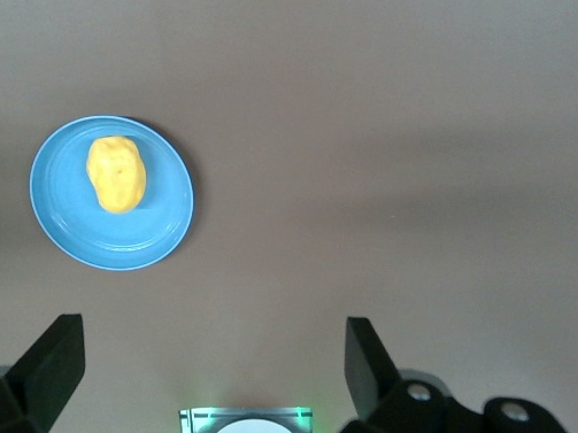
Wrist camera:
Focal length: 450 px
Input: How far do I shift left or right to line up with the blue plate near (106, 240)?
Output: 168 mm to the left
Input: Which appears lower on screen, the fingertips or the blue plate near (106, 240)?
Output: the fingertips
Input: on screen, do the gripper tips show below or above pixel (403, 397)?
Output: above
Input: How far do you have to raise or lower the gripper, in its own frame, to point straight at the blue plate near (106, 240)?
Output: 84 mm down
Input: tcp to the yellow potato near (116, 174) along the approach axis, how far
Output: 334 mm
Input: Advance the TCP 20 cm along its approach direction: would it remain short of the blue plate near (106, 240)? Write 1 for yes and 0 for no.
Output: 1
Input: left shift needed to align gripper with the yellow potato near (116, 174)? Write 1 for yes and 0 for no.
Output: 1
